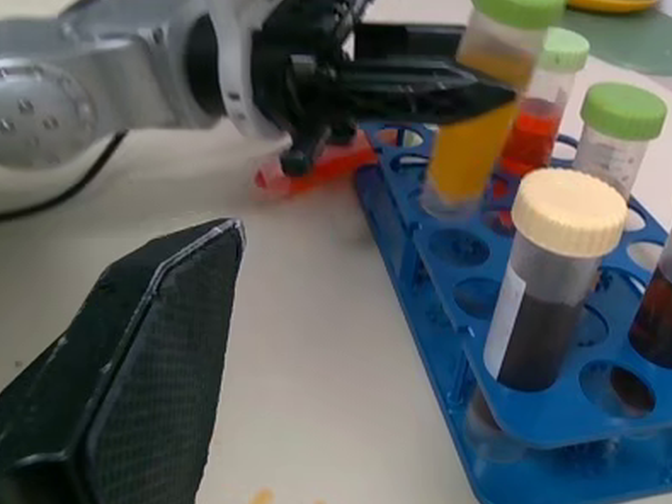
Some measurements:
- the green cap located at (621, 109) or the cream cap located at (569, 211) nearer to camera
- The cream cap.
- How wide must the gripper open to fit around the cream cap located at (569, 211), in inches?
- 1.3 inches.
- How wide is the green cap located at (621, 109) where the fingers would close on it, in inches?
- 1.2 inches.
